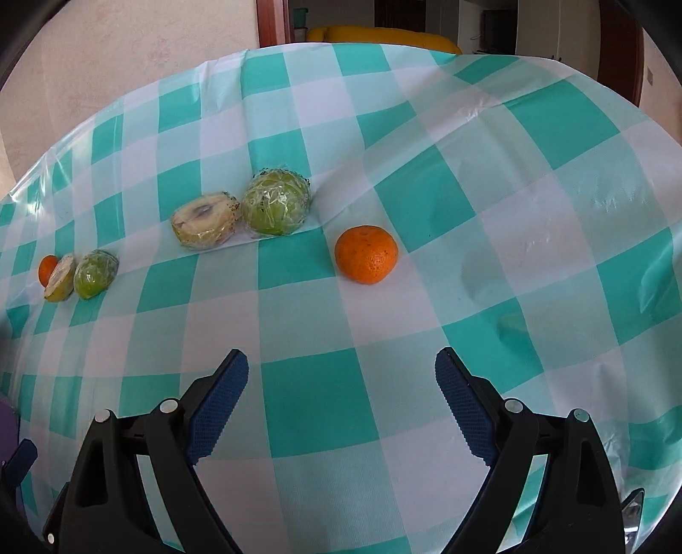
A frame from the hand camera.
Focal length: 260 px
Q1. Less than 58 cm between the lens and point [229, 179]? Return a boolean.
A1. True

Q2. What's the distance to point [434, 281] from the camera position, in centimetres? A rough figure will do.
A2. Around 17 cm

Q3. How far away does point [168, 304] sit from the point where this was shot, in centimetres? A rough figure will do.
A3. Around 17 cm

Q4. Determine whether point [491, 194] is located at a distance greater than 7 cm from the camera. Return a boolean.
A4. True

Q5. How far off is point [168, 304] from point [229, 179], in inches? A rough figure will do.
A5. Around 5 in

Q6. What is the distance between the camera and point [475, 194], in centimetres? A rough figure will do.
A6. Around 14 cm

